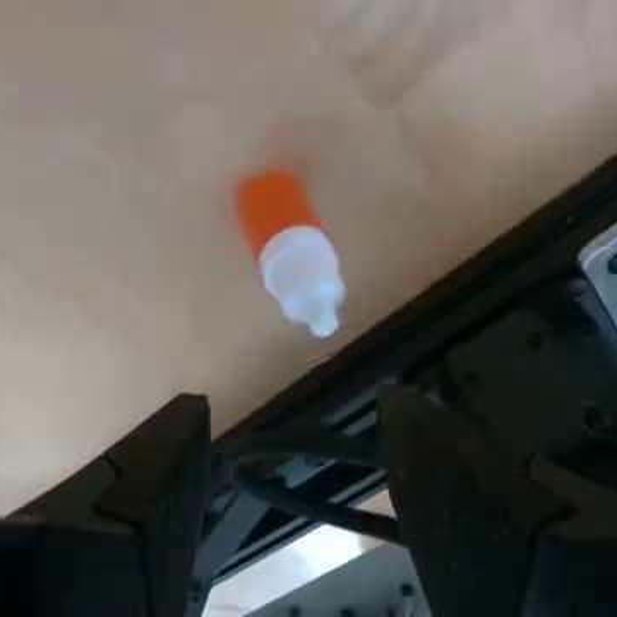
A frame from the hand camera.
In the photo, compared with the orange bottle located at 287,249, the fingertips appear lower.
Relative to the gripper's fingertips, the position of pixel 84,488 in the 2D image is lower.
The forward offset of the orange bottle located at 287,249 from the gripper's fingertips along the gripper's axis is 2.9cm.
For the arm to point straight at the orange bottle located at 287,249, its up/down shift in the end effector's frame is 2.4cm up.
